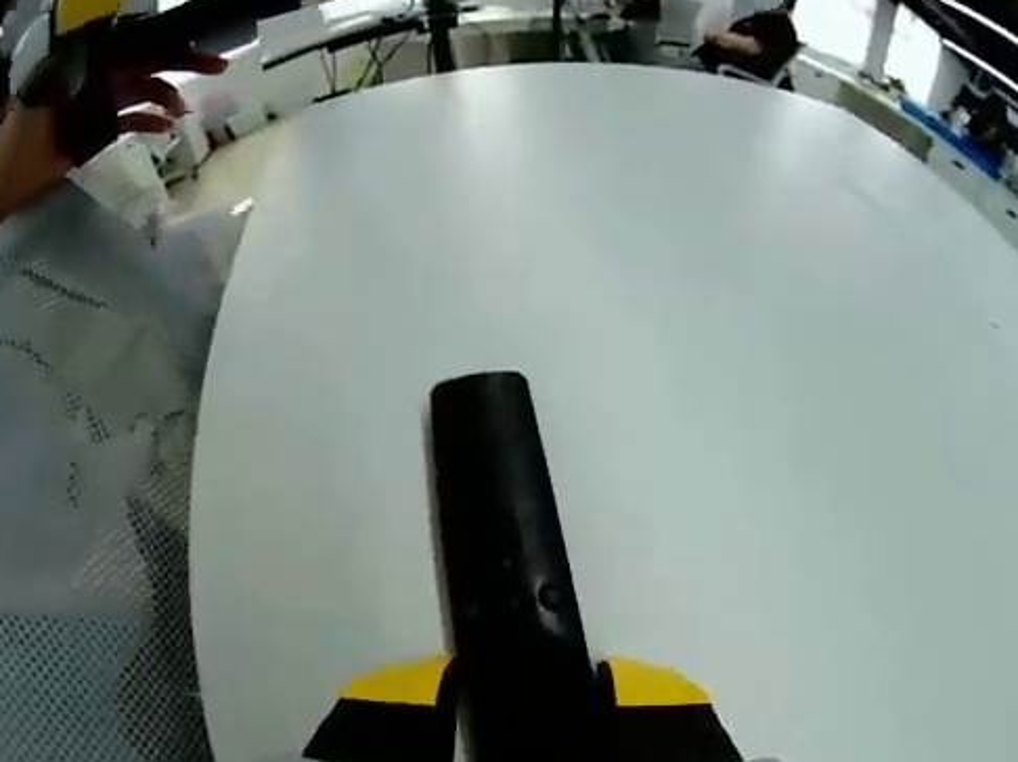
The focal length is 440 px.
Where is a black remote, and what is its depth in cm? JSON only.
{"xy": [526, 675], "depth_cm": 10.2}
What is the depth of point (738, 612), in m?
0.130
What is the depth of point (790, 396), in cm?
17.3
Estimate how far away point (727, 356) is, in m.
0.185
